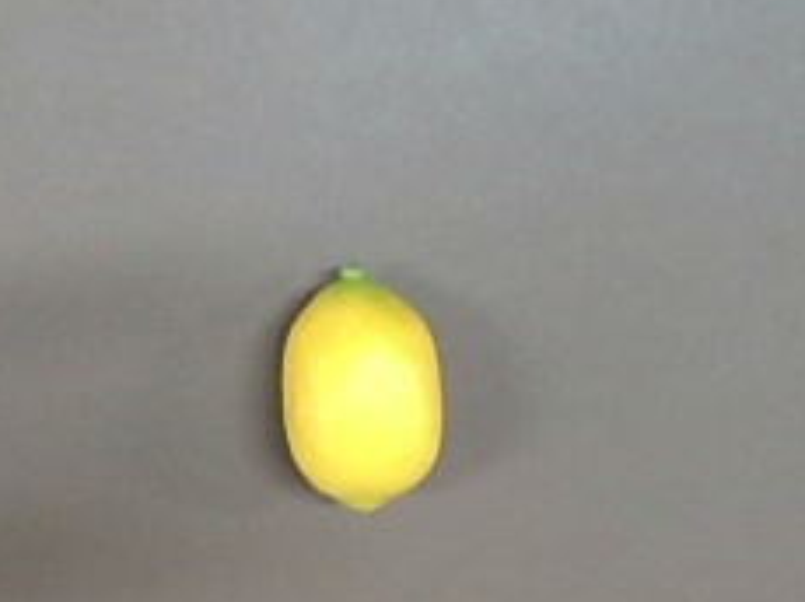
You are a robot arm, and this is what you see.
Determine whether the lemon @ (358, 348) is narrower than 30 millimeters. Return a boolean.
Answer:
false
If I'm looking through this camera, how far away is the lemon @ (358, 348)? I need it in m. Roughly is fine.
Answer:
0.48
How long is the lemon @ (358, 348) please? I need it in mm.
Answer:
89
